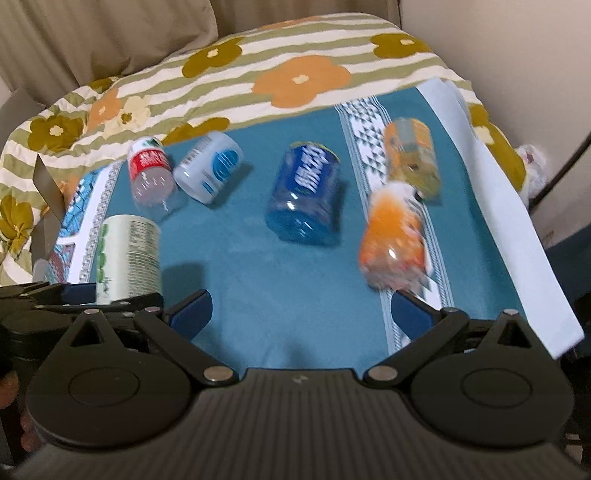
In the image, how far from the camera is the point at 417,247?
21.5 centimetres

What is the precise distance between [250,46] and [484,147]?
972 mm

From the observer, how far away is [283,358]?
0.804 feet

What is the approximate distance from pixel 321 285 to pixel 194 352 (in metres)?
0.21

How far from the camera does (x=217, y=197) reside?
345mm

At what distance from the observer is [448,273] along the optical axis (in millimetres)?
248

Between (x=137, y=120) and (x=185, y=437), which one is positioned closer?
(x=185, y=437)

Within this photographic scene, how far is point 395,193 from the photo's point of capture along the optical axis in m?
0.23

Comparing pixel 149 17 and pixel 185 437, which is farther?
pixel 149 17

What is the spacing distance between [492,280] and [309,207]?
0.20 meters

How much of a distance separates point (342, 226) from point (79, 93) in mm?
1627

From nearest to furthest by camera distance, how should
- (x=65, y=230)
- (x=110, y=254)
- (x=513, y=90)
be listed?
1. (x=110, y=254)
2. (x=65, y=230)
3. (x=513, y=90)

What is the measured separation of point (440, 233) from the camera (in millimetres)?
268

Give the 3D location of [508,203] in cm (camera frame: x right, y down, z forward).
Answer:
(20.4, -3.2, 21.0)

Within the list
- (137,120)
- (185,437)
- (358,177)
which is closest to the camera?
(185,437)

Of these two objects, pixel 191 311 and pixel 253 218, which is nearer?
pixel 191 311

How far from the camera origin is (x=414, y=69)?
0.64 metres

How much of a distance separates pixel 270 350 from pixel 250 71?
86.9 centimetres

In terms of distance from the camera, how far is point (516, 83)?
1.699 ft

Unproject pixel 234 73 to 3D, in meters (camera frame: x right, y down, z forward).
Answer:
(-0.211, -0.565, 0.817)

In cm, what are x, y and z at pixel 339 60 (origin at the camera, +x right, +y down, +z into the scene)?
(13.8, -56.5, 74.9)

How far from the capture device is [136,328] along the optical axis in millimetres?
80

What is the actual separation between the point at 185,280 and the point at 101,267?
0.383ft
